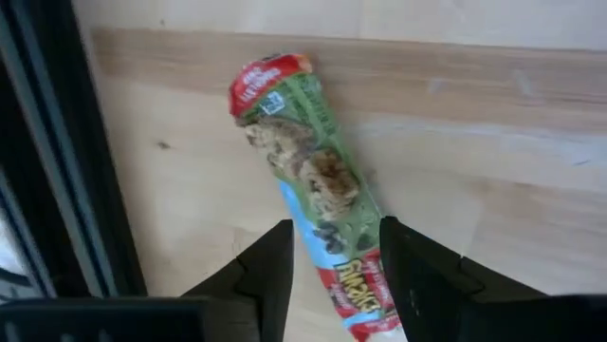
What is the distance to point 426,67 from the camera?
11.4cm

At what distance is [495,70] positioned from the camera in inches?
4.24

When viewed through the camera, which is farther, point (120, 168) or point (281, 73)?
point (120, 168)

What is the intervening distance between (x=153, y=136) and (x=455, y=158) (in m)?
0.149

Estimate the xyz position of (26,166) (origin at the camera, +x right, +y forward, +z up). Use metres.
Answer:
(-0.173, 0.188, 0.005)

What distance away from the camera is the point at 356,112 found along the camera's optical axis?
5.04 inches

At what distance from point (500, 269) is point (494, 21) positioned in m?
0.105

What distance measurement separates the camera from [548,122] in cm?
10.9

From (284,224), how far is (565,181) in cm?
10.8

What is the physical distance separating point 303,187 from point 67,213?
0.536ft

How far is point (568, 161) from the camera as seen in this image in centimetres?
11.3

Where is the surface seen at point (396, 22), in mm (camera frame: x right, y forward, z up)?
(33, 110, 55)

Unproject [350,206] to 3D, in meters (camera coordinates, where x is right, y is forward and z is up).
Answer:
(0.018, 0.123, -0.013)

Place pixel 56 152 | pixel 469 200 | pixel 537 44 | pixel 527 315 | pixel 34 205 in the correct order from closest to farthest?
pixel 527 315 < pixel 537 44 < pixel 469 200 < pixel 56 152 < pixel 34 205

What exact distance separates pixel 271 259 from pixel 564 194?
118 millimetres

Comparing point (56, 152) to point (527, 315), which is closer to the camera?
point (527, 315)

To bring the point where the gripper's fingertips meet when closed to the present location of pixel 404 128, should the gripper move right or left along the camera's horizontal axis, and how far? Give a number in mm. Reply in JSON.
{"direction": "right", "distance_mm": 30}

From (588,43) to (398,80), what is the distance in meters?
0.058

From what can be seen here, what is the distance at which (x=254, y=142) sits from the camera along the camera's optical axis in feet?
0.399

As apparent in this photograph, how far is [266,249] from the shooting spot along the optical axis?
0.079 metres

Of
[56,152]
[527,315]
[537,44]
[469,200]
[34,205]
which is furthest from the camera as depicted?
[34,205]

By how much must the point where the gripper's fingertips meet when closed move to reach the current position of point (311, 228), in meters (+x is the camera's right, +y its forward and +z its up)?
(-0.008, 0.016, -0.003)

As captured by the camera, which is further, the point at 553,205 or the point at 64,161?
the point at 64,161

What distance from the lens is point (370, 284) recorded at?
0.428ft

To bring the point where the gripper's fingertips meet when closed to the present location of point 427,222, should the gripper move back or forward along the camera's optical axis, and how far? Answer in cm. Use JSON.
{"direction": "forward", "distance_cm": 3.0}

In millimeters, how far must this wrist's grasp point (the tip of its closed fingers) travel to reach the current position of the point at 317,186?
18

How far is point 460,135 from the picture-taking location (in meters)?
0.120
